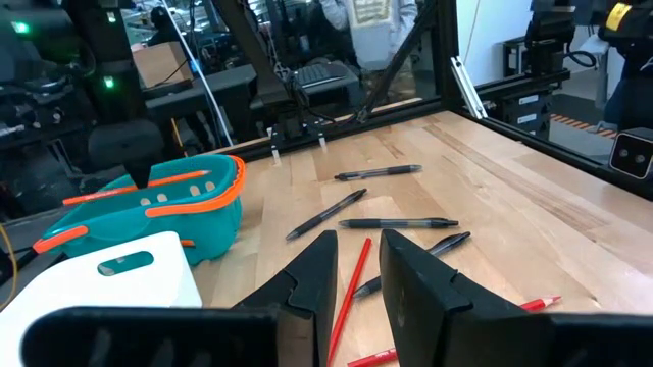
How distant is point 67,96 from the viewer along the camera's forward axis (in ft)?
1.125

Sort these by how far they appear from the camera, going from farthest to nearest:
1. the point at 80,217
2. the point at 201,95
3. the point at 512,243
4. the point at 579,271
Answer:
the point at 201,95
the point at 80,217
the point at 512,243
the point at 579,271

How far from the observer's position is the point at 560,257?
302mm

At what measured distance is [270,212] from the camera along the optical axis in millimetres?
515

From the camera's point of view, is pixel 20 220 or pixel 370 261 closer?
pixel 370 261

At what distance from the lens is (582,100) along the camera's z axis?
274.5 centimetres

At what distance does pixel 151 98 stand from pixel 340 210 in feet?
3.209

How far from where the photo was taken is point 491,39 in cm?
339.6

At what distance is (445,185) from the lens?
46.9 centimetres

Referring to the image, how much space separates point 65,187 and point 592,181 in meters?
3.756

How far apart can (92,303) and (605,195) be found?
563 mm

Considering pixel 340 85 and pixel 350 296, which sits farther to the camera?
pixel 340 85

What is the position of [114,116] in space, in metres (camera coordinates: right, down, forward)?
(-0.232, -0.076, 0.354)

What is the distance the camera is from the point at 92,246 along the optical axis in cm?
36.5

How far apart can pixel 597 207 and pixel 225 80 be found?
3.535 feet

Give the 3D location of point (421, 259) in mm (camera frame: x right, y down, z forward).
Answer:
(23, 18, 81)

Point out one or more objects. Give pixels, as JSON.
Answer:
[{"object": "pens", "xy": [398, 223]}]

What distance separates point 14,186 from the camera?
2.936 meters
